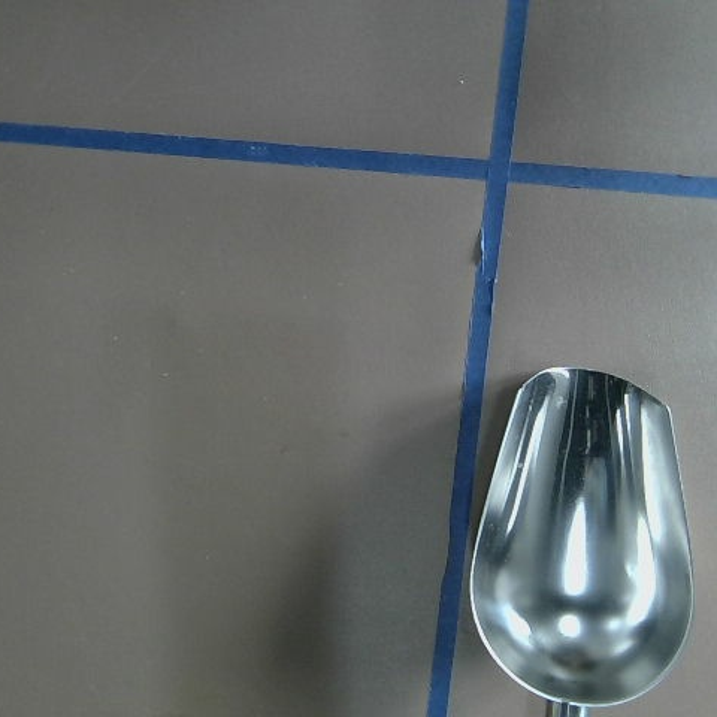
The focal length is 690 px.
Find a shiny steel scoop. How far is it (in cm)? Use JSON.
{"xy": [581, 574], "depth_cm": 32.5}
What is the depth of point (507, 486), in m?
0.33
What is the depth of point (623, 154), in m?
0.34
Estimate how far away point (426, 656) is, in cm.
35.5
